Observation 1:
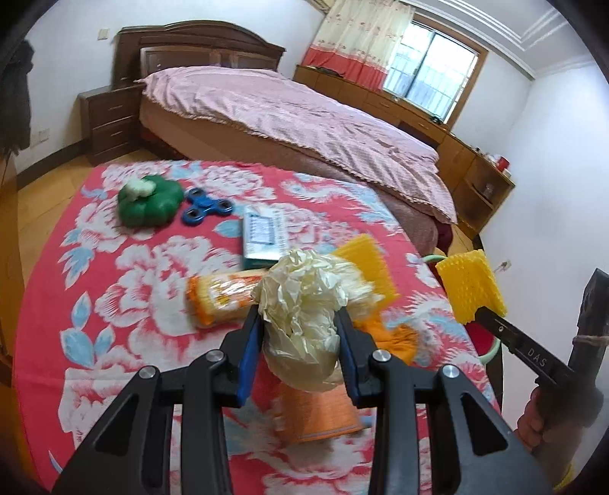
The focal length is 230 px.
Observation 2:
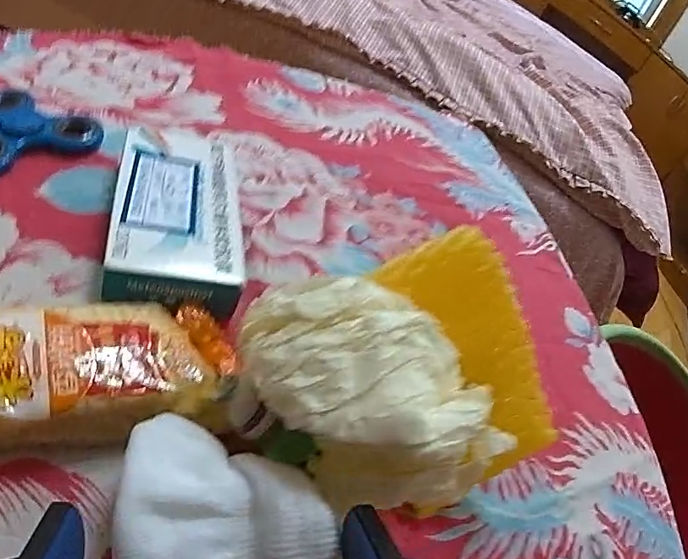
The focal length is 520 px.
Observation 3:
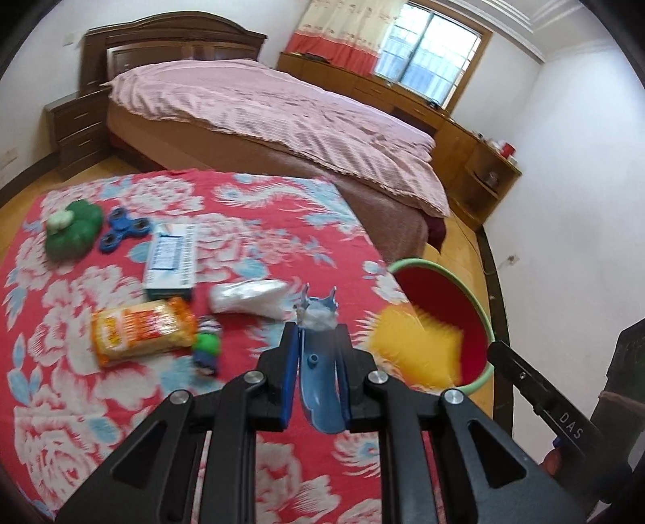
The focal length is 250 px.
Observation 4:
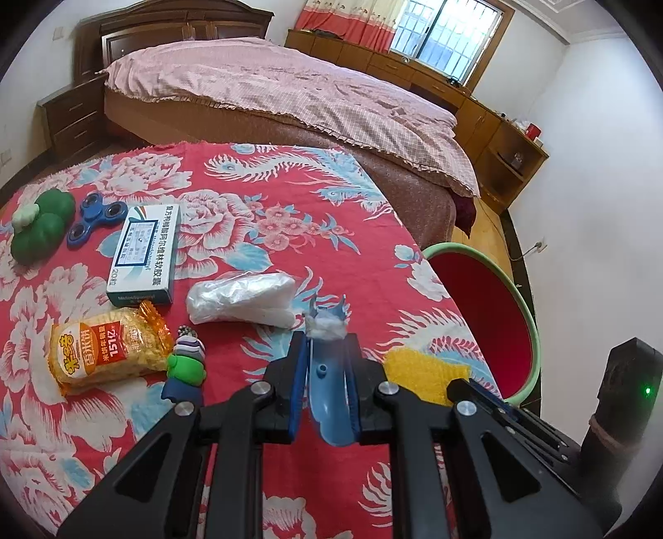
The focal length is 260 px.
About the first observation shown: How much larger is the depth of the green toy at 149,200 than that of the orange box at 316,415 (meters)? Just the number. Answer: 0.102
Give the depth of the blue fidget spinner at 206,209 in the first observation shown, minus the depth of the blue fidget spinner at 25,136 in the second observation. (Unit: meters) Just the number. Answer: 0.076
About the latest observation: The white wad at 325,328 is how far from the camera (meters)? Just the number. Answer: 0.119
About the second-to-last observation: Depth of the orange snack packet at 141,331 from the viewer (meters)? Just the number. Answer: 0.153
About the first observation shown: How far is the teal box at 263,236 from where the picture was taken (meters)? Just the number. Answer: 0.254
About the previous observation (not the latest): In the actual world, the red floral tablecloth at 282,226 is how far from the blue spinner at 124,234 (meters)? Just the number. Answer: 0.205
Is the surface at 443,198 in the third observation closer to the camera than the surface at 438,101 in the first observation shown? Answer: yep
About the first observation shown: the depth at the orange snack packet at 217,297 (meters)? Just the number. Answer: 0.183
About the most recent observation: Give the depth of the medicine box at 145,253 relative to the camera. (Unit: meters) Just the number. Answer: 0.148
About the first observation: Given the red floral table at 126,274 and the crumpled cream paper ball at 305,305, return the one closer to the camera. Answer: crumpled cream paper ball
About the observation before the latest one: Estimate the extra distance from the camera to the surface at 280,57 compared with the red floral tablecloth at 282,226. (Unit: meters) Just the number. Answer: 2.103
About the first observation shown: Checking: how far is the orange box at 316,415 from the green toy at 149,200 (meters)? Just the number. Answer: 0.269
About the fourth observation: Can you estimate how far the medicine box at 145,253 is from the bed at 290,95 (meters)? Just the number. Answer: 0.773
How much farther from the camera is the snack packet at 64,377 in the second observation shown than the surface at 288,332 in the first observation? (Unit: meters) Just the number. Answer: 0.028
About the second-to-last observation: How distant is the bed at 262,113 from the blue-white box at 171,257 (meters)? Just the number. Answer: 0.844
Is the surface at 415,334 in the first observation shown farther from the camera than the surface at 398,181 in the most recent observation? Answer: nope
